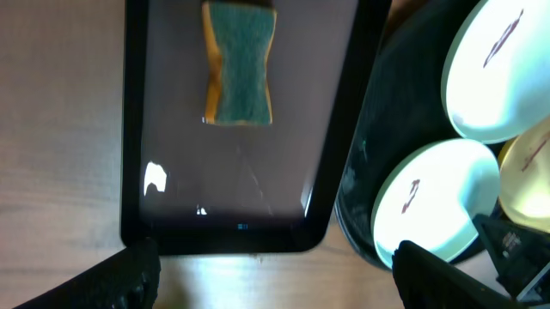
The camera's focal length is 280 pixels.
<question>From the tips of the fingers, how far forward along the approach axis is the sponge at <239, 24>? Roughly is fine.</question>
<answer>15 cm</answer>
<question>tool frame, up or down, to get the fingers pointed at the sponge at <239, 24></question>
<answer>up</answer>
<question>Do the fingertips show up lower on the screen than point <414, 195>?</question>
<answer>yes</answer>
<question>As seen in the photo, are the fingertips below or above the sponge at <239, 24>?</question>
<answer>below</answer>
